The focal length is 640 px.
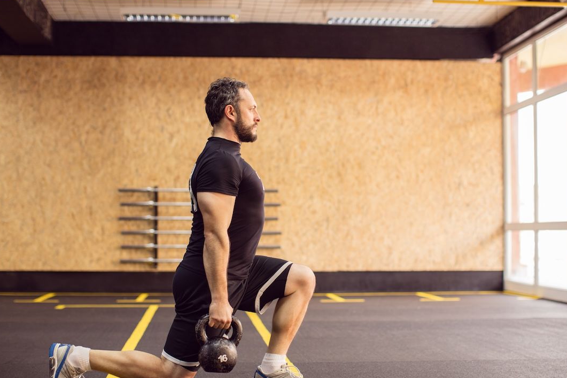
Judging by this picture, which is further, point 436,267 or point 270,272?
point 436,267

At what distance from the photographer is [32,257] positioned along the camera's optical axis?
9090 mm

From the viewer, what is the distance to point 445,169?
961cm

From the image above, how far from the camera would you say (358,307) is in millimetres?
7566

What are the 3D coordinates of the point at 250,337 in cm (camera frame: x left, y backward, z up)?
(28, -541, -125)

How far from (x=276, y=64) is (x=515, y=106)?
3.57m

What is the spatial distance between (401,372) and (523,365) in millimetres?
873

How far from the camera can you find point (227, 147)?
10.3 feet

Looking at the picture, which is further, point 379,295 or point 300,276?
point 379,295

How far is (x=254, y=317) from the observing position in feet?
21.7

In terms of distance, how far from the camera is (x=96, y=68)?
932 cm

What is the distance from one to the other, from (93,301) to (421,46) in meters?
5.94

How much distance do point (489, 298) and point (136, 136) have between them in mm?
5429

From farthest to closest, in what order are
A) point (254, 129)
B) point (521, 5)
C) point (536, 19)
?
point (536, 19), point (521, 5), point (254, 129)

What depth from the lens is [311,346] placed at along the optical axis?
16.3 feet

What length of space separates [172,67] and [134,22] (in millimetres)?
853

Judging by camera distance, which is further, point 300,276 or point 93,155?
point 93,155

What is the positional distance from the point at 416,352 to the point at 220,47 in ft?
19.7

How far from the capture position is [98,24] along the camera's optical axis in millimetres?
9339

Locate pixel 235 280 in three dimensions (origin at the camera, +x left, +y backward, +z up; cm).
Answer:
(24, -319, -46)

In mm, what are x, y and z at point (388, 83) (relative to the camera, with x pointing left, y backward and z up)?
(-1580, -9605, 1580)

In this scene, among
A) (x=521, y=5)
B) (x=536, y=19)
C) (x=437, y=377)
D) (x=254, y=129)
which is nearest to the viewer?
(x=254, y=129)

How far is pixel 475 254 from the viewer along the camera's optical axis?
9.60 meters
